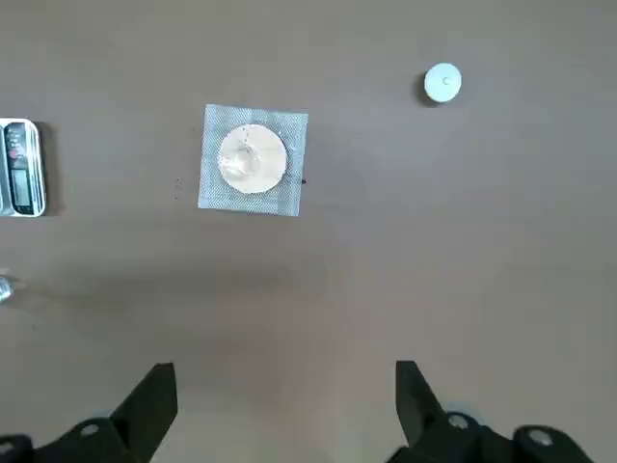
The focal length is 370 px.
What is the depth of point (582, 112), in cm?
55.8
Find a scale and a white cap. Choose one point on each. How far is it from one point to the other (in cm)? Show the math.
Scale: at (22, 182), depth ≈ 57.1 cm
White cap: at (442, 81), depth ≈ 52.0 cm
Gap in the image plane ≈ 64.3 cm
Depth gap = 57.1 − 52.0 = 5.1 cm
Total distance = √(gap in the image plane² + depth gap²) = √(64.3² + 5.1²) = 64.5 cm
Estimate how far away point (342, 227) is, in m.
0.60
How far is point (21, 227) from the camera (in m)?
0.61
